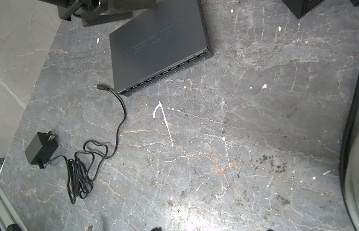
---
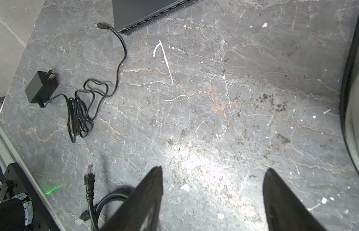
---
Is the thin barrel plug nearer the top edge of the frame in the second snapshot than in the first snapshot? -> yes
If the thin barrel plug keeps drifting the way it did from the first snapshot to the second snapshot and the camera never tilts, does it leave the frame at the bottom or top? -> top
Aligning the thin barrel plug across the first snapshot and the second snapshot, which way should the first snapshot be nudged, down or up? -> up
